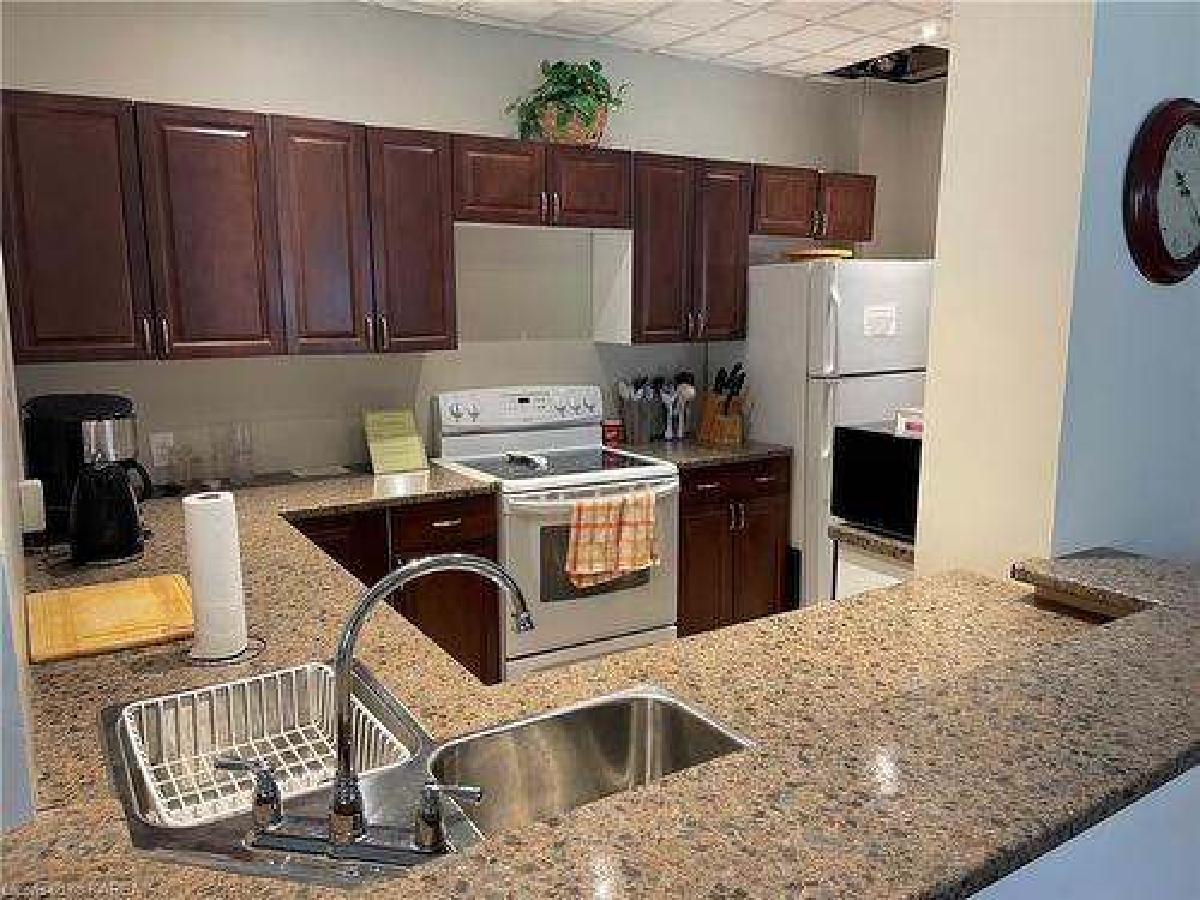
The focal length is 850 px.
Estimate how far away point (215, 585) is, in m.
1.465
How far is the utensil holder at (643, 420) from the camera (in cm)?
395.9
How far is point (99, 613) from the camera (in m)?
1.667
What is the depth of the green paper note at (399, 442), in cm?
328.5
